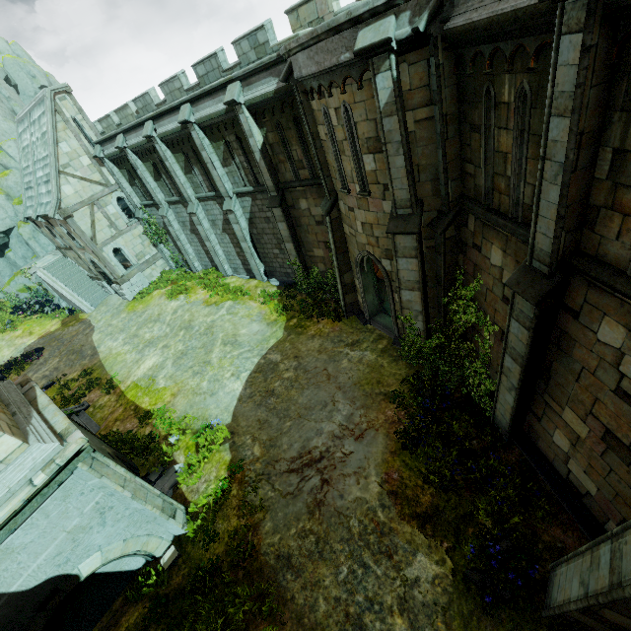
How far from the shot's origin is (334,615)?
7484mm

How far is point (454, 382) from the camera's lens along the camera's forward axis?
1066cm

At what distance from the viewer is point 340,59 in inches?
298

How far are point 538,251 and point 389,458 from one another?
7045mm

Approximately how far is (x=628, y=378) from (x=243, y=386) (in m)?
12.1

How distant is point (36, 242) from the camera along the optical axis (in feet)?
102

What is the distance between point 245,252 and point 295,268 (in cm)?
410

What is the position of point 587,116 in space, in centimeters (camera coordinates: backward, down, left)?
(-425, -268, -366)

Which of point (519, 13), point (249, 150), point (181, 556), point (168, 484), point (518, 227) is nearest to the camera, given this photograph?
point (519, 13)

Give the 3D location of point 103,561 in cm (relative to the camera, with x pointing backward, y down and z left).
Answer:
(-799, 623, 538)

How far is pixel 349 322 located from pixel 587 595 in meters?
11.3

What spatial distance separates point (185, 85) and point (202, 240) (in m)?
9.19

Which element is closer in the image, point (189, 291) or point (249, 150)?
point (249, 150)

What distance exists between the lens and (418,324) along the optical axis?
36.4ft

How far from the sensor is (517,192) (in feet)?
21.5

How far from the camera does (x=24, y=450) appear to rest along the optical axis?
6.59m

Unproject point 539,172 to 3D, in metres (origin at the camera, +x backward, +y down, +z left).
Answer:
(-5.12, -2.33, -3.64)

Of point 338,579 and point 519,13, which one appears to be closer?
point 519,13

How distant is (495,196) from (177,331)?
17.3 meters

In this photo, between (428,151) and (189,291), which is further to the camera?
(189,291)

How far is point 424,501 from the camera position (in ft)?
28.2

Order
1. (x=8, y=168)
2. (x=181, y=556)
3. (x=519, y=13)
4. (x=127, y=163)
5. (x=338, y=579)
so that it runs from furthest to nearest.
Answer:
(x=8, y=168) > (x=127, y=163) > (x=181, y=556) > (x=338, y=579) > (x=519, y=13)

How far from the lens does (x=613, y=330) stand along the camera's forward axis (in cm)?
532
